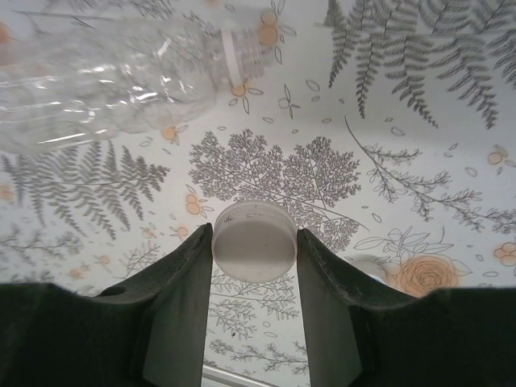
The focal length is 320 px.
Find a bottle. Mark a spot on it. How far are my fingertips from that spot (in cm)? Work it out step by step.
Where the fingertips would meet: at (255, 233), depth ≈ 14.9 cm
Bottle: at (81, 85), depth ≈ 23.1 cm
Ahead = object depth - fingertip depth = 23.1 - 14.9 = 8.2 cm
Right of the fingertips ≈ -12.9 cm
Down from the fingertips ≈ -9.8 cm
Straight-line distance = √(ahead² + right² + down²) = √(8.2² + (-12.9)² + (-9.8)²) = 18.2 cm
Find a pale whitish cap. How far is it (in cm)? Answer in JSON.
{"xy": [255, 241], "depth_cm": 13.8}
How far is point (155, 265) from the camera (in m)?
0.096
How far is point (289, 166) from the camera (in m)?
0.218
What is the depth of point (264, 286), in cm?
25.7
